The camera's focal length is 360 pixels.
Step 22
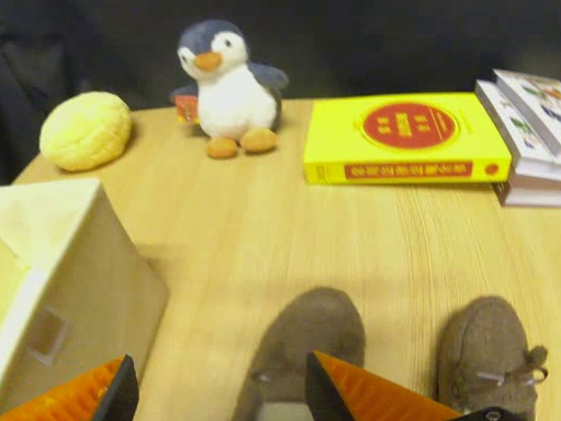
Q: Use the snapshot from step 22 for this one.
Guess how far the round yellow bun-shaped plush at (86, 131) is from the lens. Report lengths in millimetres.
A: 494 mm
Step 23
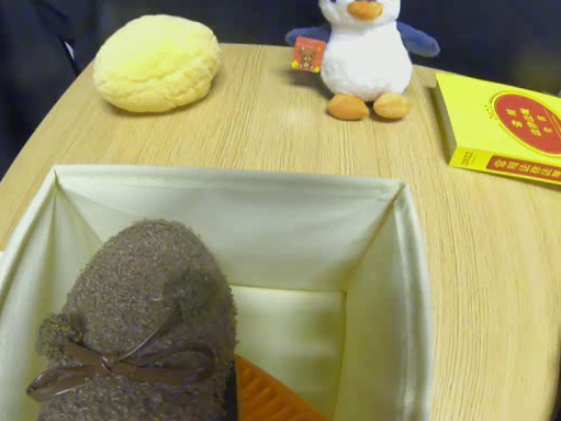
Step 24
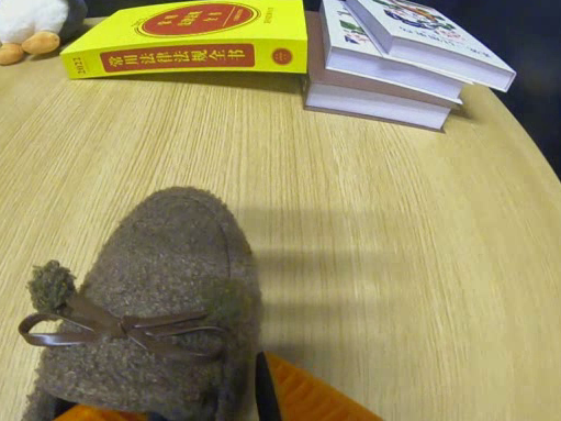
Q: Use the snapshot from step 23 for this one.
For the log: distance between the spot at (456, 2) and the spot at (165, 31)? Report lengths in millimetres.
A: 500 mm
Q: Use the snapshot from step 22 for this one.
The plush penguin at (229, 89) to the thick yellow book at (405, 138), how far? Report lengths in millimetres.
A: 252 mm
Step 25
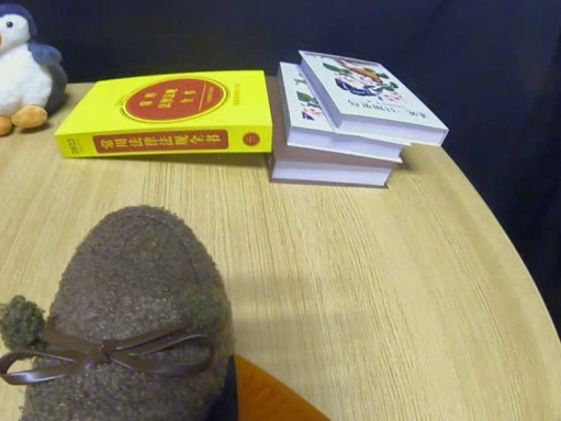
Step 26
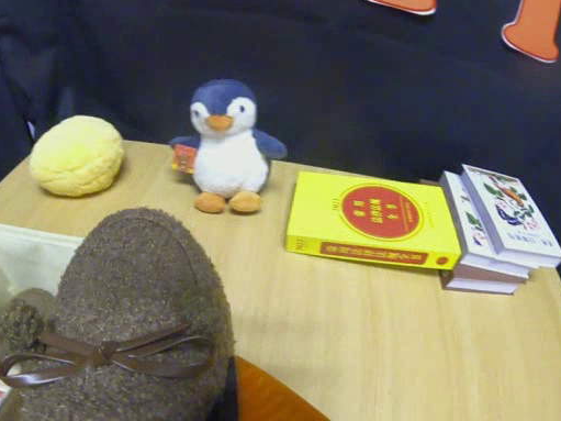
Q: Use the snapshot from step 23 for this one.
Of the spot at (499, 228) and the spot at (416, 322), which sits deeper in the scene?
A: The spot at (499, 228)
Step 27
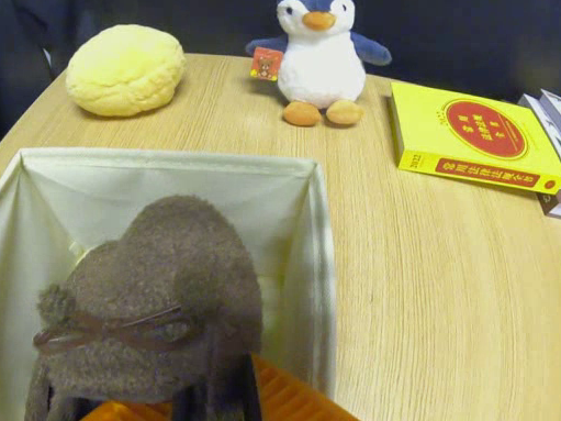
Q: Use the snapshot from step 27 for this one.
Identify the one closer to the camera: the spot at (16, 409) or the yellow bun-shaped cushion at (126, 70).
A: The spot at (16, 409)
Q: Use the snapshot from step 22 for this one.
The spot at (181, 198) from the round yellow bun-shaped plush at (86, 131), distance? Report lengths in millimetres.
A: 210 mm
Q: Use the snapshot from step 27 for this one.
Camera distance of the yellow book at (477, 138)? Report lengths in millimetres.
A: 440 mm
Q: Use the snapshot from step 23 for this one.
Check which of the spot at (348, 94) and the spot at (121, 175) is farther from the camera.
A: The spot at (348, 94)
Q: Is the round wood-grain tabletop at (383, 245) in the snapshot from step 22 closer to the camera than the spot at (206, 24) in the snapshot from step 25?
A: Yep
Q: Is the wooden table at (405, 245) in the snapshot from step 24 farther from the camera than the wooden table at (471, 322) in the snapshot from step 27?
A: Nope
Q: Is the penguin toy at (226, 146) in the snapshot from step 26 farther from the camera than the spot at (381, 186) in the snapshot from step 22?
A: Yep
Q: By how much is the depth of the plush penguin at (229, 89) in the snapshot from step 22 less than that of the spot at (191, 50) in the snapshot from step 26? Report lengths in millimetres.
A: 196 mm
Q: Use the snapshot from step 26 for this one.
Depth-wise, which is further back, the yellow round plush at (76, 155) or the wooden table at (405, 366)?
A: The yellow round plush
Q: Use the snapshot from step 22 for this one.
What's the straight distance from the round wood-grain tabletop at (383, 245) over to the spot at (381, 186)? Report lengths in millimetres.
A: 104 mm
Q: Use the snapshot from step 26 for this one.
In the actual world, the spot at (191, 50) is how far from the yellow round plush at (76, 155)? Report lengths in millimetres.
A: 371 mm
